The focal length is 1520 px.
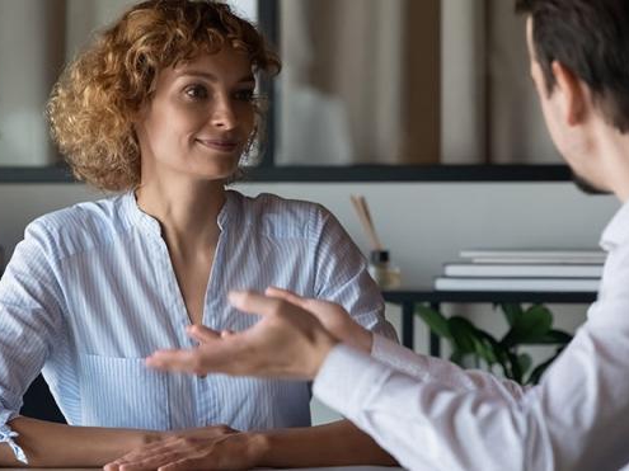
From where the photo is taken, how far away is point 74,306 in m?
2.41

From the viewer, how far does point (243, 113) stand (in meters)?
2.52

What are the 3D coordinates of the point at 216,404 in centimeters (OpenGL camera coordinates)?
(-15, -26, -237)

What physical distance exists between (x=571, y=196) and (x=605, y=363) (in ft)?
10.5

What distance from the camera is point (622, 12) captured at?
127 cm

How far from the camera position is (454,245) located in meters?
4.32

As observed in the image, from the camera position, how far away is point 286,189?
4.38 m

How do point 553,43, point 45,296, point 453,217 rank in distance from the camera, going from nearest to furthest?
1. point 553,43
2. point 45,296
3. point 453,217

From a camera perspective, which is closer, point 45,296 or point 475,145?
point 45,296

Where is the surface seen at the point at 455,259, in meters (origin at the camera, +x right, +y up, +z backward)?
(0.40, -0.07, -4.34)

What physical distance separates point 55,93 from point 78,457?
1.03 metres

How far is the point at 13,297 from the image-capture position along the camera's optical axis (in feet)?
7.72

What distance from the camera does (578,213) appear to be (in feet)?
14.1

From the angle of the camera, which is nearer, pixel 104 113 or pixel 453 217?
pixel 104 113

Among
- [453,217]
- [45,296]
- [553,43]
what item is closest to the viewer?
[553,43]

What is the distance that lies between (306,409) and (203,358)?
1.22 m

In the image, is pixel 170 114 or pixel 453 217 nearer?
pixel 170 114

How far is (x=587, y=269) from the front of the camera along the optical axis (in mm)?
3915

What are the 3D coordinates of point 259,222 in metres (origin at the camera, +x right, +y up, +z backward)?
(-0.09, 0.02, -2.55)

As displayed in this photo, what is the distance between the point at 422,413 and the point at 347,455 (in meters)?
0.99

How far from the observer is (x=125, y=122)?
256 centimetres

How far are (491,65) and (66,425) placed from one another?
2.45 m

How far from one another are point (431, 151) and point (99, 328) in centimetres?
211
